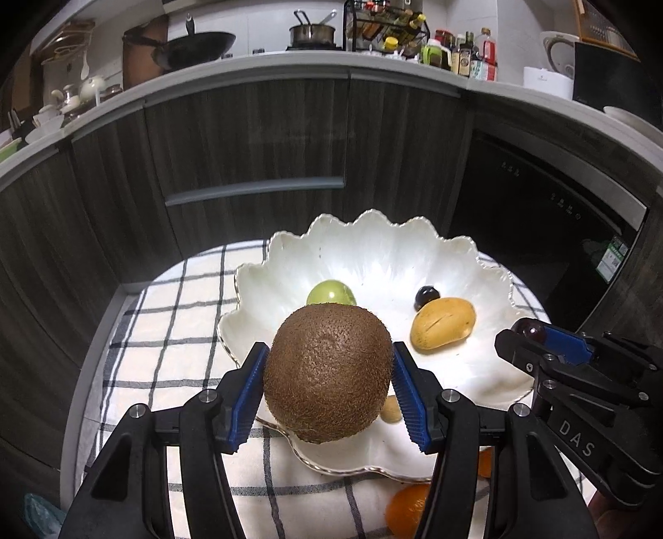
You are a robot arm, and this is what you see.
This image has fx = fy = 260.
### Please report the distance between the lens and pixel (135, 363). In cm, please. Just the number.
21.3

### how about pixel (279, 345), is it farther than 5cm from the camera
True or false?
true

### Taking depth into account, what's the distance between pixel (279, 345) and pixel (337, 388) (cm)? Just the number.
2.9

### Compute the depth of pixel (337, 388) in camera coordinates. In cm, please. Just the number.
8.4

### Can you tell me whether pixel (261, 459) or pixel (335, 108) is closer to the camera?
pixel (261, 459)

### Give me the direct distance from pixel (216, 183) to pixel (261, 459). In cm, please. Just the number.
74.1

